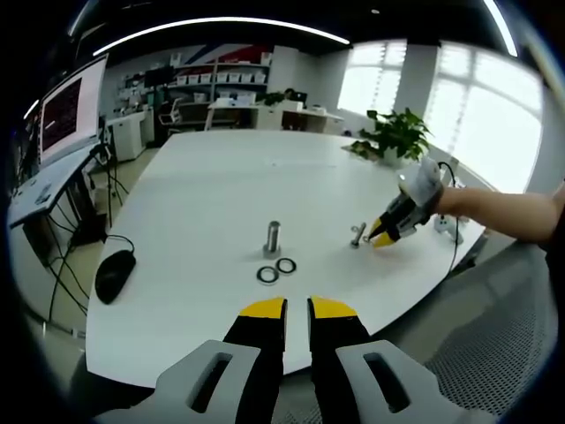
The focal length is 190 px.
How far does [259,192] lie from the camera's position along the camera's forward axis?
1.589 feet

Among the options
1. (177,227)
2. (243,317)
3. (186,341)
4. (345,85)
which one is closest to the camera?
(243,317)

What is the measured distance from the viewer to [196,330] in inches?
7.45

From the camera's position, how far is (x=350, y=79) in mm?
3293

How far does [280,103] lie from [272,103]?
0.591 feet

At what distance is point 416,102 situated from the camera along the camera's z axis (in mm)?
1956

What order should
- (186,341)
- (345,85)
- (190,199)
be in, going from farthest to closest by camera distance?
1. (345,85)
2. (190,199)
3. (186,341)

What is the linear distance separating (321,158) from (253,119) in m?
2.838

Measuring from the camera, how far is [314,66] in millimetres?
4396

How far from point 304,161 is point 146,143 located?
12.715 feet

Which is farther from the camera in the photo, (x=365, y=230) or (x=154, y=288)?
(x=365, y=230)

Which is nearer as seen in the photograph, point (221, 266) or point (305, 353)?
point (305, 353)

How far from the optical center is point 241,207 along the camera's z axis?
1.379 ft

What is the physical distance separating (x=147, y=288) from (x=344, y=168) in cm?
75.9

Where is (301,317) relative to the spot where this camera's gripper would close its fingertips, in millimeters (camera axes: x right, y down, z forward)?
(13, 94, 113)

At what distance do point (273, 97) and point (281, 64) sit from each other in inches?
98.98

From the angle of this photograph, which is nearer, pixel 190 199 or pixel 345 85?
pixel 190 199

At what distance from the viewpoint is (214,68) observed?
3.581 meters

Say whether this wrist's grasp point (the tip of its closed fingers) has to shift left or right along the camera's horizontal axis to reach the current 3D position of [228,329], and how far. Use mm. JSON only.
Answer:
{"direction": "left", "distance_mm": 85}

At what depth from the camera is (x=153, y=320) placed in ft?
0.581

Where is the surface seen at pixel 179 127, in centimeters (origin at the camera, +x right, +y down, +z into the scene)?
(-285.3, -217.8, 365.0)

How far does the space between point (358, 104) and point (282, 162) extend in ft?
11.849

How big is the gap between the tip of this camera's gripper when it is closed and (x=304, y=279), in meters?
0.177

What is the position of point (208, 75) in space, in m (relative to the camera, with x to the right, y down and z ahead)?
(-2.343, -3.827, 3.669)

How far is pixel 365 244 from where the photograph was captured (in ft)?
1.260

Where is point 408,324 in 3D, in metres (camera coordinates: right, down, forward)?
(0.192, 0.184, 0.232)

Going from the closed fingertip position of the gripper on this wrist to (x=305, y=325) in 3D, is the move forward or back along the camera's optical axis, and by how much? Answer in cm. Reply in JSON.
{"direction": "forward", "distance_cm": 10.3}
